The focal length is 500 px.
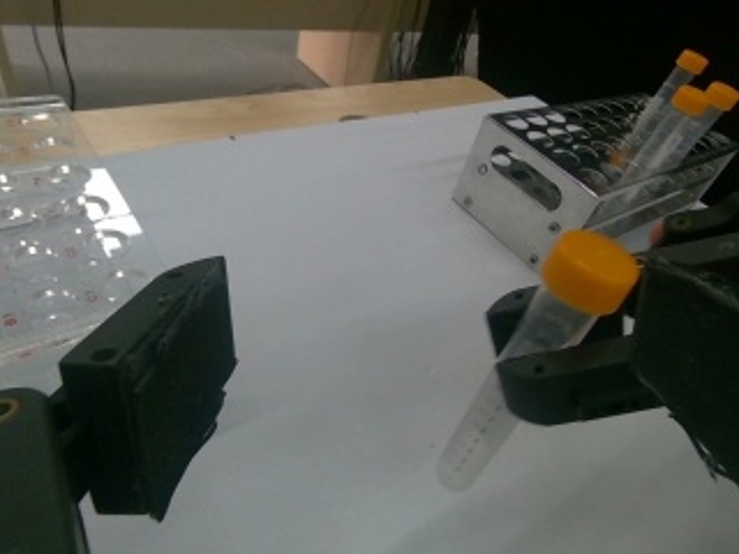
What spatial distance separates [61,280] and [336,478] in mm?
134

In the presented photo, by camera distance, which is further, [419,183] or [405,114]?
[405,114]

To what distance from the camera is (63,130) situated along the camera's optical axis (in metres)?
0.24

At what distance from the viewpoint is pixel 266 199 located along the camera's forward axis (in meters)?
0.35

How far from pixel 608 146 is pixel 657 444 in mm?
208

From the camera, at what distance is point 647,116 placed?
42.8 cm

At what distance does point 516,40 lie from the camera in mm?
1345

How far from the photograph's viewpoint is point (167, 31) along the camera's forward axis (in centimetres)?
223.3

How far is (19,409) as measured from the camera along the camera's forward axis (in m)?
0.06

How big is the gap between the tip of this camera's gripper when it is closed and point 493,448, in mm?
89

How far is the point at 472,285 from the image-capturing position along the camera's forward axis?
1.092 feet

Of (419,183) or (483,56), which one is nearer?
(419,183)

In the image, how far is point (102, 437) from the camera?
65mm

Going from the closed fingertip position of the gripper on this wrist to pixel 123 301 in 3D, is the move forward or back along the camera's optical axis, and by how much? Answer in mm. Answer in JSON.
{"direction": "forward", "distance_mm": 64}

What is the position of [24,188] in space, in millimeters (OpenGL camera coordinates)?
(-142, 37, -208)

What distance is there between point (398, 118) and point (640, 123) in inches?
8.45

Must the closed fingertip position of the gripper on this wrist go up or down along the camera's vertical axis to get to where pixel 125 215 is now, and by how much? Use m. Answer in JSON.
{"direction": "up", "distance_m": 0.027}

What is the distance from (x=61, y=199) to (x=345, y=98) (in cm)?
38.9

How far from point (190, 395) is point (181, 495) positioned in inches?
5.81

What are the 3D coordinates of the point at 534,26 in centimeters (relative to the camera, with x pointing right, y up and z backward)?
(42.6, 64.6, -127.5)

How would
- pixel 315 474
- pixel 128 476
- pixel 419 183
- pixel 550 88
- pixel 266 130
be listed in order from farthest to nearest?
pixel 550 88, pixel 266 130, pixel 419 183, pixel 315 474, pixel 128 476

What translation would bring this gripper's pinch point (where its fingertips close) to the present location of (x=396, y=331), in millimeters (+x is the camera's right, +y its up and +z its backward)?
(3, -29, -178)

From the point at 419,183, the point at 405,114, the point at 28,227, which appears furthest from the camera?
the point at 405,114

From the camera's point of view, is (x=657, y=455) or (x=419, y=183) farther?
(x=419, y=183)

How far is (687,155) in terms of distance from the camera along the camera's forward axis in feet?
1.26

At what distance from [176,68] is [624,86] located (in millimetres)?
1644

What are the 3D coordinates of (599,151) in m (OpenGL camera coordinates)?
(0.163, 0.089, -0.350)
